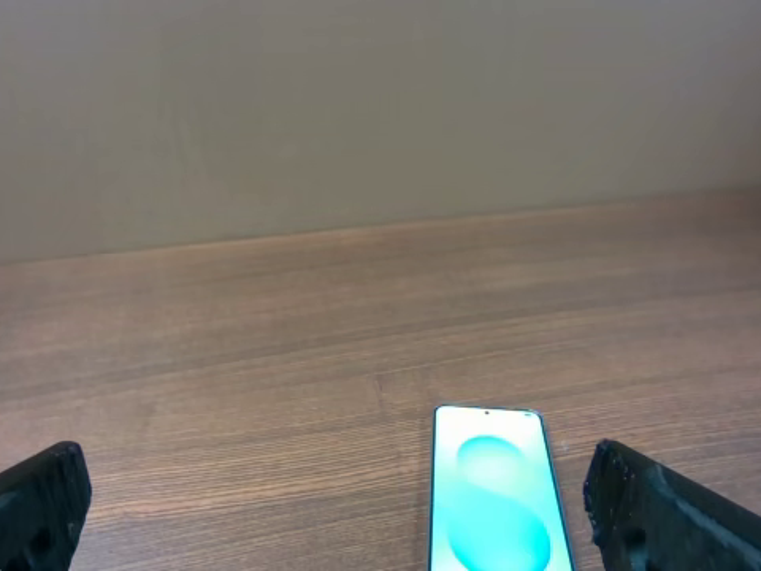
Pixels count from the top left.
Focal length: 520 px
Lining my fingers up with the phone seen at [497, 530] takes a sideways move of 80 millimeters right.
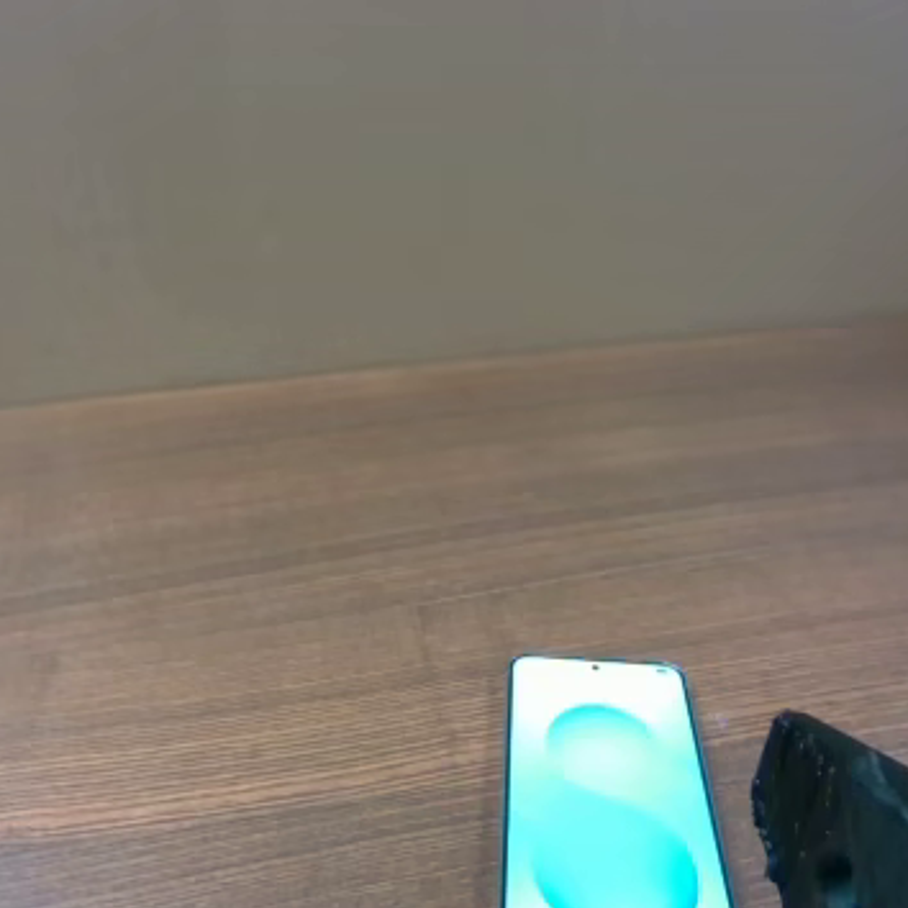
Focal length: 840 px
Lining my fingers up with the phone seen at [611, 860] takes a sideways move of 80 millimeters right.
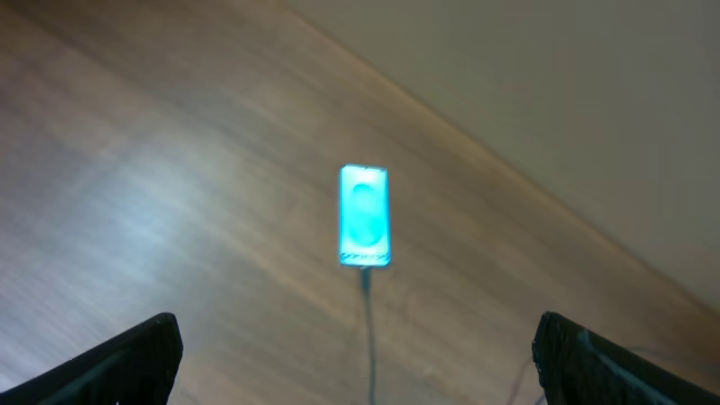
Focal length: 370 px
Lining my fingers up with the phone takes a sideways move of 4 millimeters right.
